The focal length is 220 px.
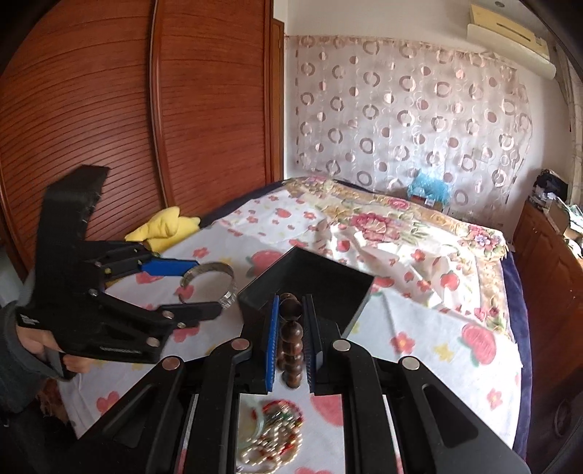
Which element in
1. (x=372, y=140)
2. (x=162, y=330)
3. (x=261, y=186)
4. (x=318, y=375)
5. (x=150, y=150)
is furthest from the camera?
(x=372, y=140)

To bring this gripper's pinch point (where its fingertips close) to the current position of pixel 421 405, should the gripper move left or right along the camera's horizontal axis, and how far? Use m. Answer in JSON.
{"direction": "right", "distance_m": 0.038}

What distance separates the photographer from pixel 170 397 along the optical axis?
1.95 inches

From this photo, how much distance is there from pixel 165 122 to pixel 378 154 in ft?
5.605

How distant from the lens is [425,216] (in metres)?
1.103

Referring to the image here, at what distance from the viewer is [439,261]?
2.246 ft

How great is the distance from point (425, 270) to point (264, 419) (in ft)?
2.590

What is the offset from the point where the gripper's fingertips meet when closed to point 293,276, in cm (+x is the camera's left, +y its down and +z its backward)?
(-0.3, 1.0, -21.7)

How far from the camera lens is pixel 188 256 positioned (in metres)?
0.408

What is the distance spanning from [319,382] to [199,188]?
105.4 centimetres

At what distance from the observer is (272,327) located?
89mm

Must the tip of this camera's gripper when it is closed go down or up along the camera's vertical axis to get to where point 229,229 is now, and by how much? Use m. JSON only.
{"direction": "up", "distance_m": 0.073}

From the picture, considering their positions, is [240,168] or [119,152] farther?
[240,168]

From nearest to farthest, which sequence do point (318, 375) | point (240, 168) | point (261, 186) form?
point (318, 375) < point (240, 168) < point (261, 186)

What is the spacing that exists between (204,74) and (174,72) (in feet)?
0.521

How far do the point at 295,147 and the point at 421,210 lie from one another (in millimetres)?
1507

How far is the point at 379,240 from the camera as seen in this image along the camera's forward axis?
3.084 feet

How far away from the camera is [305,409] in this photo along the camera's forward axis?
18.9 cm

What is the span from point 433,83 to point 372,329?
1979 mm

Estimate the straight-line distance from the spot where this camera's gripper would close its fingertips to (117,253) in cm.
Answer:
17.2

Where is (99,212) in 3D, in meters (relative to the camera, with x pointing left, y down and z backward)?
(0.716, -0.125, -0.606)

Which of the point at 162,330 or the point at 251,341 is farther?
the point at 162,330

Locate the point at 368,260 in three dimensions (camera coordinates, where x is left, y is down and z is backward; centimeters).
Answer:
(-29.1, 5.5, -80.2)

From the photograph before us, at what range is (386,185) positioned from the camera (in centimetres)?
188.5

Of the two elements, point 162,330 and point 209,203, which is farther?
point 209,203

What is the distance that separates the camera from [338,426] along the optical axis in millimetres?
170

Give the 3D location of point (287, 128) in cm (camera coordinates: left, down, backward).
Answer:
(3.0, -122.1, -211.9)
